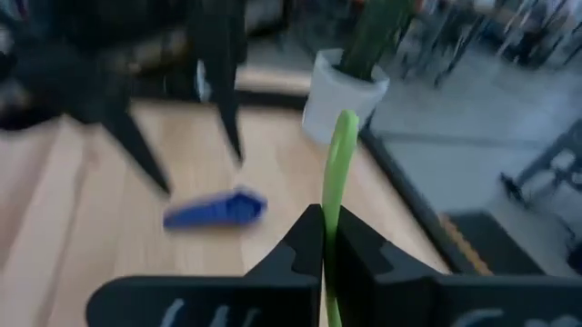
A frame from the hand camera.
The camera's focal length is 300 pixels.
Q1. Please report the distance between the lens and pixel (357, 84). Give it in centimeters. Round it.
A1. Approx. 51 centimeters

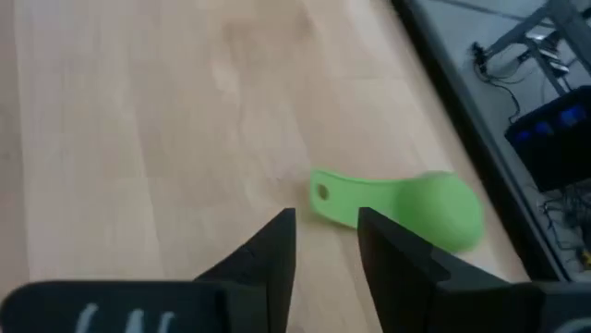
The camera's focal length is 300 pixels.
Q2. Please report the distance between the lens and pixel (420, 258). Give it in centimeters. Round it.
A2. Approx. 7 centimeters

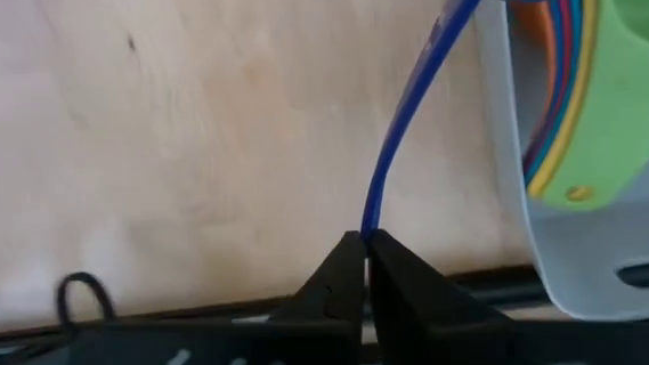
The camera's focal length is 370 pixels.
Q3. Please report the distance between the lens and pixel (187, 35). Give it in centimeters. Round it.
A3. Approx. 21 centimeters

